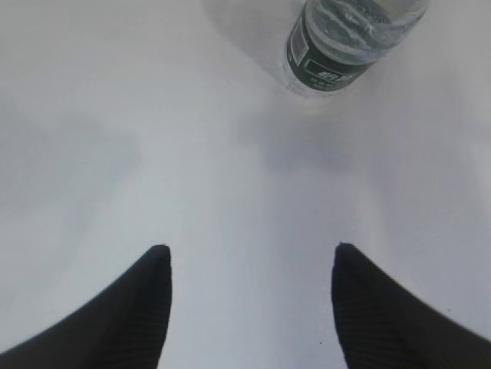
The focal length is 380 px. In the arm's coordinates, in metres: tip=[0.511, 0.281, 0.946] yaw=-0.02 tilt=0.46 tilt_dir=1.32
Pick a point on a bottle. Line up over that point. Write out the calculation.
Bottle: pixel (338, 38)
Going straight down, the gripper lands at: (224, 231)
Gap right in the picture ≈ 0.053 m
Gap up in the picture ≈ 0.108 m
Picture right, in the arm's axes = (cos(yaw), sin(yaw)) = (cos(-0.02), sin(-0.02)) = (1.000, -0.020)
Picture up, in the arm's axes = (-sin(yaw), cos(yaw)) = (0.020, 1.000)
Move = gap right × picture right + gap up × picture up = 0.053 × (1.000, -0.020) + 0.108 × (0.020, 1.000) = (0.055, 0.107) m
New position = tip + move = (0.511, 0.281) + (0.055, 0.107) = (0.566, 0.388) m
Distance to move = √(0.055² + 0.107²) = 0.120 m
Lined up already (within 0.02 m)? 0.120 ≥ 0.02, so no
